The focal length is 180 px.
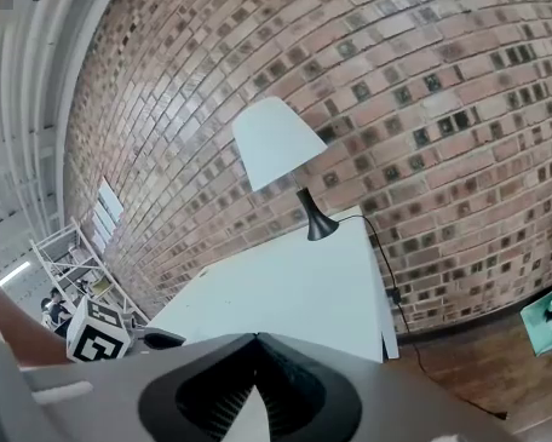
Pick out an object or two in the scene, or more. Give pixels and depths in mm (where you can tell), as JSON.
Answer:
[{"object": "table", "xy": [279, 290], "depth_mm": 367}, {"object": "teal dustpan", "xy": [551, 319]}]

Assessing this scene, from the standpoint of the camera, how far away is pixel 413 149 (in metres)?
0.45

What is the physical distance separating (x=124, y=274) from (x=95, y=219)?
2.162 ft

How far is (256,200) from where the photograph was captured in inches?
26.49

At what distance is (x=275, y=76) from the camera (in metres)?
0.48

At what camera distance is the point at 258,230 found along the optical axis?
2.374ft

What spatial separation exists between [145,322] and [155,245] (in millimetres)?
1733

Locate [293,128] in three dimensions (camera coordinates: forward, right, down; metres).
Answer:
(0.385, 0.040, -0.200)

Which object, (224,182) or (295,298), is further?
(224,182)

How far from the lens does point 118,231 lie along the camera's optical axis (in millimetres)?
1175

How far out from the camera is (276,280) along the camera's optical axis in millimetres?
409

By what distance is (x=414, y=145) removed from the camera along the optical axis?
44.0 cm

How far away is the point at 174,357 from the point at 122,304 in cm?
291.2

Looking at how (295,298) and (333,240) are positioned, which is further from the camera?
(333,240)

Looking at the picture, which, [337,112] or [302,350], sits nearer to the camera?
[302,350]

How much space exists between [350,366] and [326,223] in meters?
0.45

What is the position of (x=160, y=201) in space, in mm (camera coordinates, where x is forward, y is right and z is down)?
(849, -598, -115)

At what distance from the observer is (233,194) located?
2.272 feet
